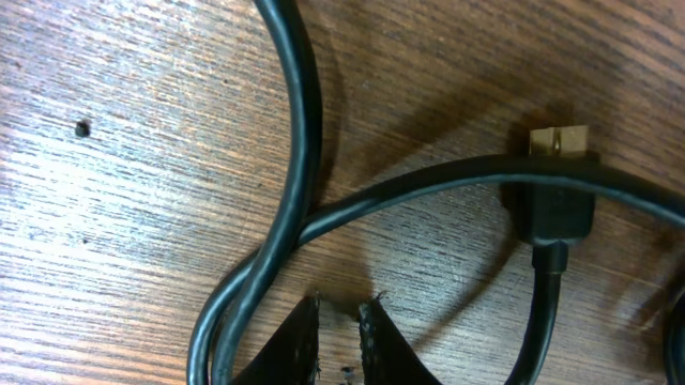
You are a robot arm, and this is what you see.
What's the range from the camera to the point at (x=122, y=93), in centimetres?
6.7
What's the range from the camera to the point at (x=598, y=236), in centimetres?
9.5
What's the range from the camera to the point at (x=25, y=369), in centimetres?
9.7
What's the range from the camera to the point at (x=518, y=299), in centimetres?
10.3
What's the range from the camera to the point at (x=538, y=148), in centimetres?
7.6
What's the range from the camera to the point at (x=153, y=123), in centimetres?
7.0
How far into the scene is the point at (x=79, y=307), counting from the camera, in centimetres?
8.9
Length of the straight line joining the point at (x=518, y=299) and the point at (x=538, y=148), in centimetres?
5.0
